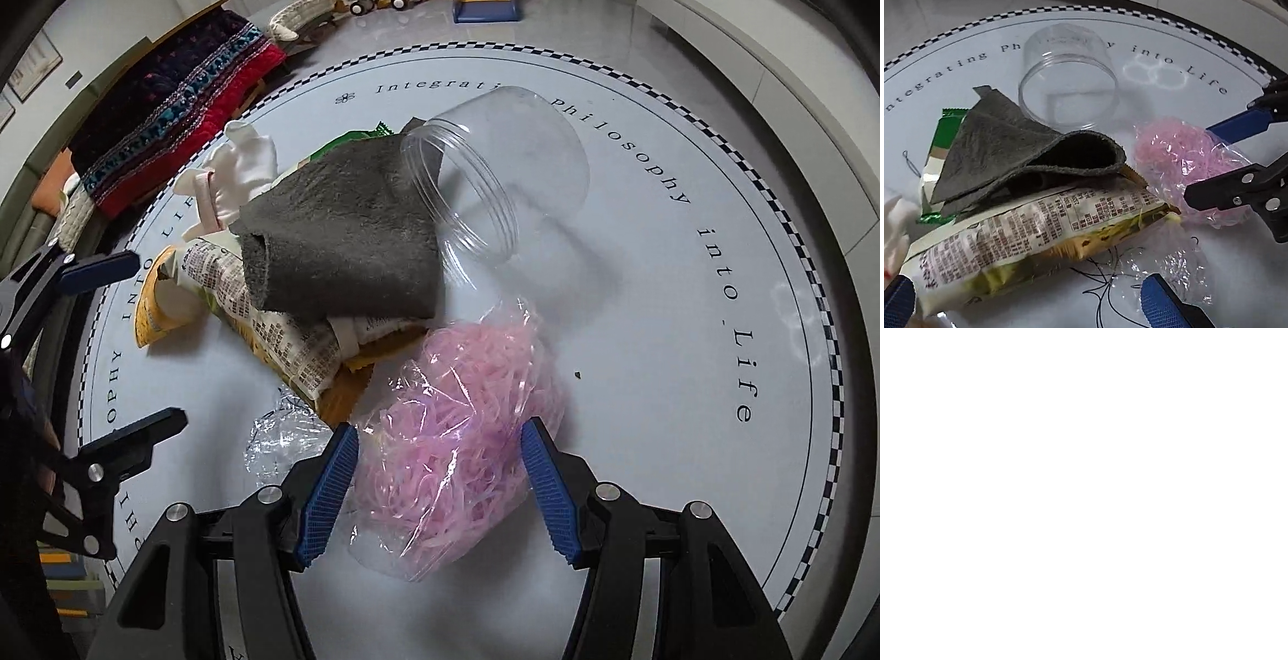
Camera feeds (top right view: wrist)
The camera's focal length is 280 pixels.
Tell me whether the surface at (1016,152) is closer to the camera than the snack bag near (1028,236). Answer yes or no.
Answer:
no
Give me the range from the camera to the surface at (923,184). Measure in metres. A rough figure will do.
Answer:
0.17
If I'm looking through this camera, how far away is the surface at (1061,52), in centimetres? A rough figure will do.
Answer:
20
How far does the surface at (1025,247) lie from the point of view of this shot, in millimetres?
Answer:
135
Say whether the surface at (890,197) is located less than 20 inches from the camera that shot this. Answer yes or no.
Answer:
yes
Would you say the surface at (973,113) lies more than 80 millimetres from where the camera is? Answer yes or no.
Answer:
yes
